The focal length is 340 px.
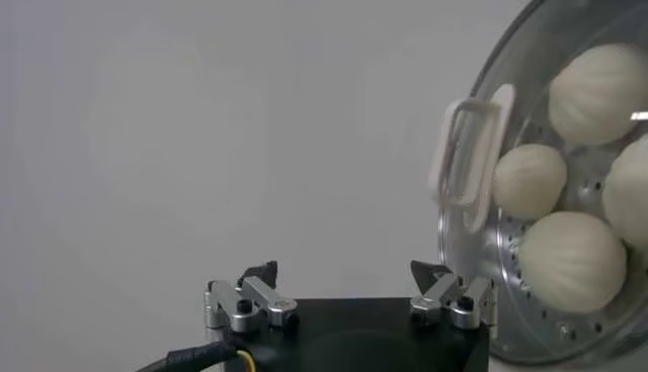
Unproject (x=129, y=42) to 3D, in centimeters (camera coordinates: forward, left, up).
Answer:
(57.5, 33.9, 25.8)

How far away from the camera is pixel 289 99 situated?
0.580 metres

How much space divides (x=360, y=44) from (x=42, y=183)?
621 millimetres

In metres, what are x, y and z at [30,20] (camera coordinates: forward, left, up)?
(0.570, 0.503, 0.293)

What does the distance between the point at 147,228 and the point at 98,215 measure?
92mm

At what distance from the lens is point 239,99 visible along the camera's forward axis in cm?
58.1

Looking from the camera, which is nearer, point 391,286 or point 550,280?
point 550,280

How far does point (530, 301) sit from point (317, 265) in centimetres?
36.4

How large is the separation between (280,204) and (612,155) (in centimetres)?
45.8

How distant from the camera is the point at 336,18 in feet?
1.851

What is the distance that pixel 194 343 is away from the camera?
2.069 feet

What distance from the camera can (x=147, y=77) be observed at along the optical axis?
1.904 feet

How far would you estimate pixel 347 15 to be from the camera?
1.847ft

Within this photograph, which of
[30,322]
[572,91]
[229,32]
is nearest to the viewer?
[572,91]

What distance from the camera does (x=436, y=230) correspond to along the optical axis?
1.974 feet

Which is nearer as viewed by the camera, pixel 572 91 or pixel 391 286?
pixel 572 91

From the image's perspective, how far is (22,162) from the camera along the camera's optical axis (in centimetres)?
59.4

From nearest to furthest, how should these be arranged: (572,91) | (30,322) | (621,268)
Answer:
1. (621,268)
2. (572,91)
3. (30,322)

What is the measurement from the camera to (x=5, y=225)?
608 mm

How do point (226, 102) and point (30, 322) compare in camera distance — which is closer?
point (226, 102)

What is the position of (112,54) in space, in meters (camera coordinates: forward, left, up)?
(0.577, 0.368, 0.239)

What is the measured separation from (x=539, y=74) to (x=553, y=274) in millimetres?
206

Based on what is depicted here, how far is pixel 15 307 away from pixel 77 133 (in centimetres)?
35.4
